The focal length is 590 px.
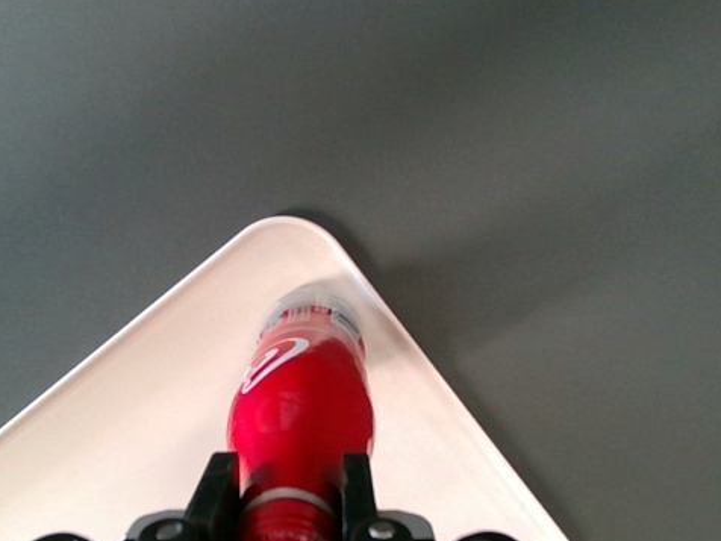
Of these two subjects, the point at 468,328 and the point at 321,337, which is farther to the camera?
the point at 468,328

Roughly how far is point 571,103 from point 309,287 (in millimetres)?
144

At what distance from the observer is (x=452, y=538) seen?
0.301 metres

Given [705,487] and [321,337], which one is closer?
[321,337]

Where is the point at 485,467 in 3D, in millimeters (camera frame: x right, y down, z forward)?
(62, 99, 294)

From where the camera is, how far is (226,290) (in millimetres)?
281

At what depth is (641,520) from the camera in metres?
0.293

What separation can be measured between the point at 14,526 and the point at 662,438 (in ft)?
1.116

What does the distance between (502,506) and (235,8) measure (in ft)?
0.892

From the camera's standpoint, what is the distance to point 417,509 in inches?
11.73

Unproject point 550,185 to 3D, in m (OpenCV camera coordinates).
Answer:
(0.086, -0.038, 0.272)

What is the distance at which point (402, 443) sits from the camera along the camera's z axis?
29.2cm

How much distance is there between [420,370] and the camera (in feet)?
0.938

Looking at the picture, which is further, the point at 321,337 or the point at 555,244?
the point at 555,244

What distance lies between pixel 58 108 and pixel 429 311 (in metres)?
0.201

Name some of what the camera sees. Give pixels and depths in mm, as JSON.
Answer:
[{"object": "coke bottle", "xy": [299, 423], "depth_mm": 149}]

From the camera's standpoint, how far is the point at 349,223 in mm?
276

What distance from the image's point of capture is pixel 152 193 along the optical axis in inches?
10.82
